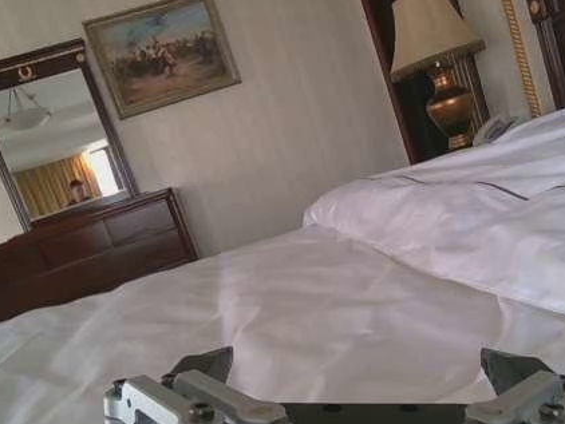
1. Would the gilt-framed painting go between two walls 0.5 m apart?
no
